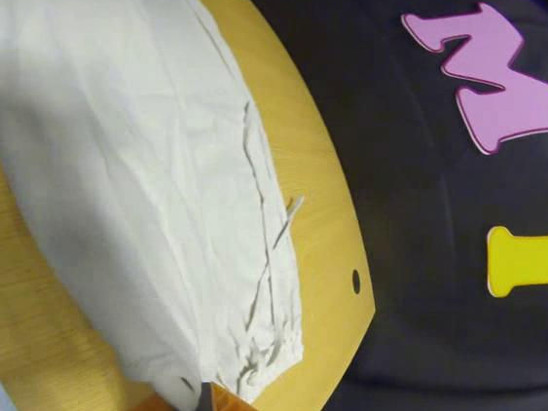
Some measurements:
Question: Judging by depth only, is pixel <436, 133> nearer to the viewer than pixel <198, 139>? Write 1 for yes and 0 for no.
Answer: 0

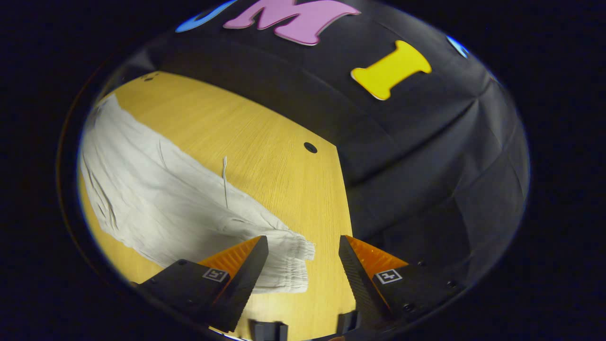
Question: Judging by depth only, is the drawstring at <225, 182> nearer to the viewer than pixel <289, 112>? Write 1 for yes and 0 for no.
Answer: 1

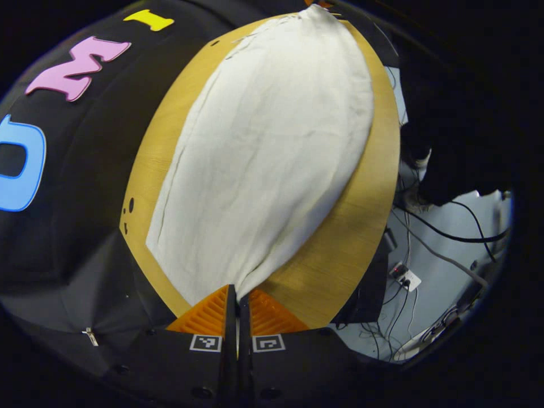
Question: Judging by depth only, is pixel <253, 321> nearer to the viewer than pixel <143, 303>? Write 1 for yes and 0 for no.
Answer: 1

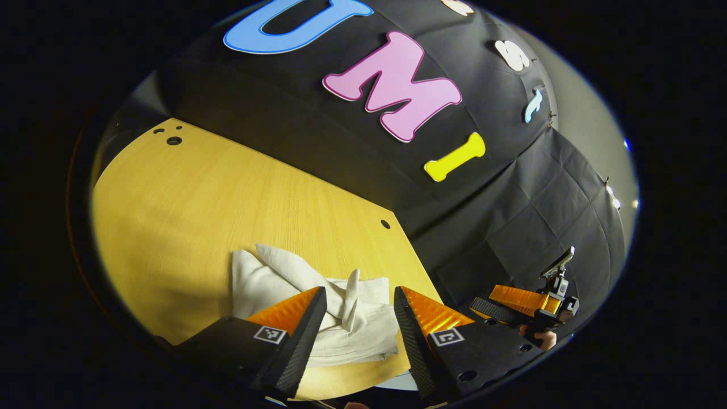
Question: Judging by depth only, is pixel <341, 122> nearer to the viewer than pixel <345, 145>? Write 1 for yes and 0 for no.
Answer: 1

